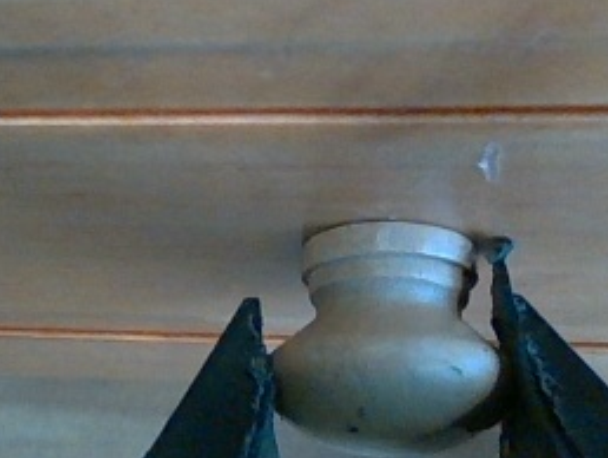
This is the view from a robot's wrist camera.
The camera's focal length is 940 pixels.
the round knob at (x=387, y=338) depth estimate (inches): 3.3
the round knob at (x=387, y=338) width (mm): 18
